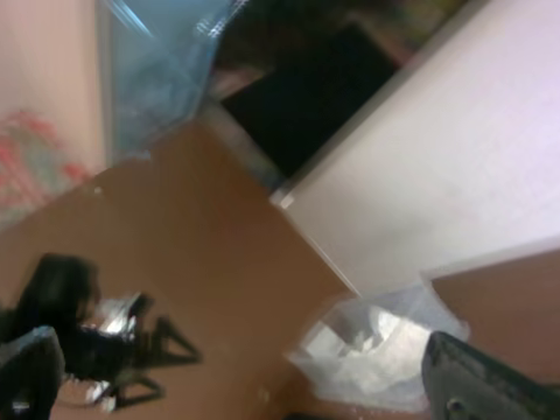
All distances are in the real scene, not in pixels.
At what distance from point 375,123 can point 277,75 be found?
0.427m

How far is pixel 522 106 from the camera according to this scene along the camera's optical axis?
1.978ft

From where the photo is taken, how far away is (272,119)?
47.00 inches

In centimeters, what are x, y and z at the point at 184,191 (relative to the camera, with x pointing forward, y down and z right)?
(108.3, -5.3, -27.8)

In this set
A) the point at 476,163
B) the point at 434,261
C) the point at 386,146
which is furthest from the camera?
the point at 434,261

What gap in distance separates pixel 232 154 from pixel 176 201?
252 millimetres

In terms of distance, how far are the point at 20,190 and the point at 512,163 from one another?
2331mm

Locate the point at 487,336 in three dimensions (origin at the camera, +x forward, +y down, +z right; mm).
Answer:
(596, 189, 306)

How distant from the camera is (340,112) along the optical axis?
1022 mm

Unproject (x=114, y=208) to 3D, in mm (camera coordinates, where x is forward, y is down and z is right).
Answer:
(980, -5, -445)

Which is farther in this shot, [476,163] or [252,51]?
[252,51]

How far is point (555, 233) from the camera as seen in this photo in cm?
68.4

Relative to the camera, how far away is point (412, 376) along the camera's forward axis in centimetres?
61.7

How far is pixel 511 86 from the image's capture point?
59.6 centimetres

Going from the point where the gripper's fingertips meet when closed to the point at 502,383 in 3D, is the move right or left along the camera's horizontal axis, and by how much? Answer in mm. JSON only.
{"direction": "right", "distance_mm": 50}

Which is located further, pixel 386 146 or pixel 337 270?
pixel 337 270

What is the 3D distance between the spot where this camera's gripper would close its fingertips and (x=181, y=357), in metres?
0.400

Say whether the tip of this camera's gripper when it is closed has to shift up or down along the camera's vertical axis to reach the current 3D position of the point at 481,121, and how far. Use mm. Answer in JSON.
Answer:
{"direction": "up", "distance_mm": 179}

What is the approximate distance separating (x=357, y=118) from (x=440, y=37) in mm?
233

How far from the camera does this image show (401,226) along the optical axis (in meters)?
0.910

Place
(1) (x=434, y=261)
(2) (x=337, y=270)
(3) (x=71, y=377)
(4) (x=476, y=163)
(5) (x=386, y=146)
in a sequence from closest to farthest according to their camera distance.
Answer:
(3) (x=71, y=377) < (4) (x=476, y=163) < (5) (x=386, y=146) < (1) (x=434, y=261) < (2) (x=337, y=270)

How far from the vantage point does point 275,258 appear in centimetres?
114.3

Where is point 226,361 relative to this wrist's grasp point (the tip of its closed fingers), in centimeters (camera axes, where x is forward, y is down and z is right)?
(88.7, 36.1, -13.0)

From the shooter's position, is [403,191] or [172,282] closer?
[403,191]

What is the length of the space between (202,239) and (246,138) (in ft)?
1.304

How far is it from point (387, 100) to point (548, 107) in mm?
251

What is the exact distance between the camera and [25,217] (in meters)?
0.880
